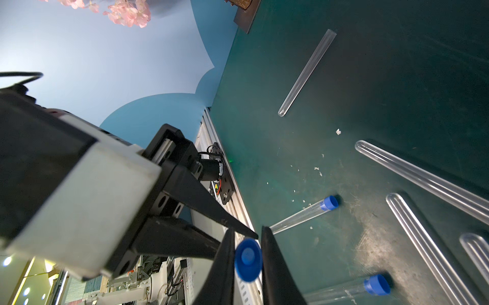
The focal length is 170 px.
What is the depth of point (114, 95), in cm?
59.1
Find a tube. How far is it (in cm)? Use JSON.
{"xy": [328, 203], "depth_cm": 23.4}
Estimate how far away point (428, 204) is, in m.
0.162
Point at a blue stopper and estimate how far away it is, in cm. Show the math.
Position in the image: (376, 285)
Endpoints: (367, 291), (387, 281)
Apparent size = √((387 − 367)² + (291 − 281)²) = 22 px
Real size ≈ 2.3 cm
Distance from the camera = focal length × real size ÷ apparent size = 170 × 2.3 ÷ 22 = 17.8 cm
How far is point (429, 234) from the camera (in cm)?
15.9
